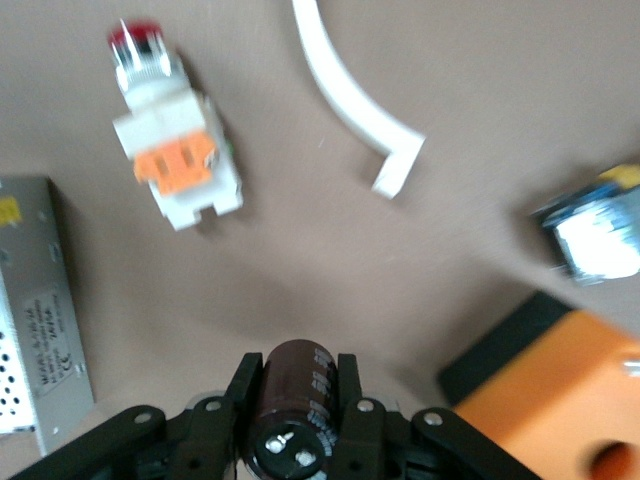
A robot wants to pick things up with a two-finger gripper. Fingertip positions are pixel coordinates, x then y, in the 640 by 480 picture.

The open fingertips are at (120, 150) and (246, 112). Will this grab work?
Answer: Yes

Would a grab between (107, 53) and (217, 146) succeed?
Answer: No

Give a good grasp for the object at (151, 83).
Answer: [[125, 157], [240, 105]]

